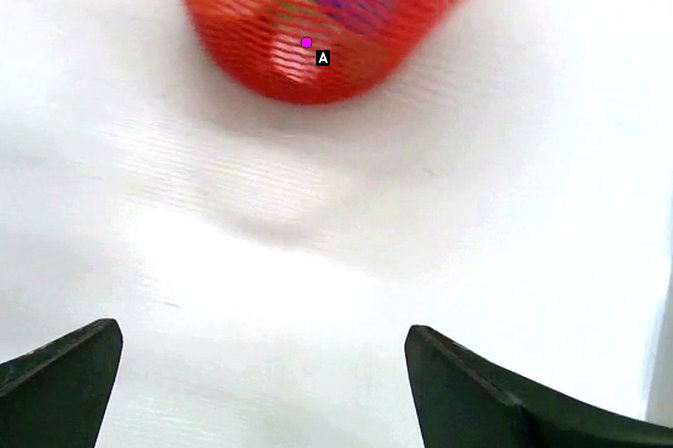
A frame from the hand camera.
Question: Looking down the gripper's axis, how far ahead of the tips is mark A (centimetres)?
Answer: 21.1 centimetres

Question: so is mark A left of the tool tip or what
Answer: nope

